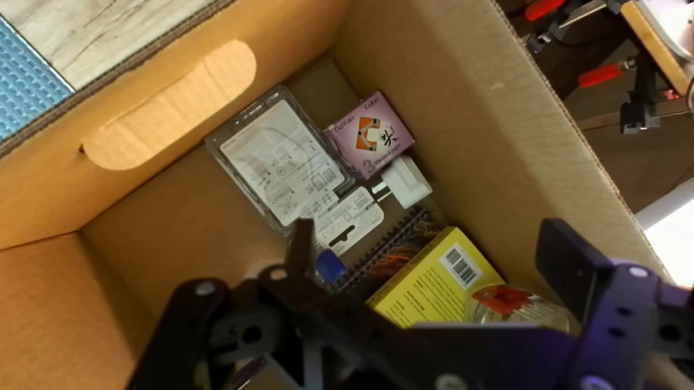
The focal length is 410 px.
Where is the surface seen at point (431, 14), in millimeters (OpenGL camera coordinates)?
(51, 109, -249)

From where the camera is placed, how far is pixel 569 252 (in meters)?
0.137

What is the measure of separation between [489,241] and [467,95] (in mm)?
192

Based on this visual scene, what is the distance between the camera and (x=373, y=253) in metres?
0.449

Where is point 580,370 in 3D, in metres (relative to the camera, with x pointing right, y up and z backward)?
(0.041, -0.031, -0.072)

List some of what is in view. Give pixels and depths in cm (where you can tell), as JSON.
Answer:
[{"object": "blue bottle cap", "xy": [330, 266], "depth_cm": 39.5}, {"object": "clear package", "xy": [282, 161]}, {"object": "white plug", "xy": [406, 182], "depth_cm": 40.2}, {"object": "purple cube box", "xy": [372, 133], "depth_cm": 38.9}, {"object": "yellow box", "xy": [440, 280], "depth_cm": 42.9}]

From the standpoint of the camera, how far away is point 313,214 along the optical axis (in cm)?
42.0

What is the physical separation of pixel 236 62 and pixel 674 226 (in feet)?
1.772

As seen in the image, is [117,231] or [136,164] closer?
[136,164]

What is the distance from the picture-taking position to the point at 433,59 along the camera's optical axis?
28.0cm

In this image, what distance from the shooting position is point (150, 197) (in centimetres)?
41.0

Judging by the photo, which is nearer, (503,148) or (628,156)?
(503,148)

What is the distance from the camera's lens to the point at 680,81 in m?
0.466

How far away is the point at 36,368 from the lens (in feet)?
0.781

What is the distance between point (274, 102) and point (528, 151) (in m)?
0.247

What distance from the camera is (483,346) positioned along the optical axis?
0.296 ft

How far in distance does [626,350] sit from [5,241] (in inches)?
13.01

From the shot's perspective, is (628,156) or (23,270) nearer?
(23,270)
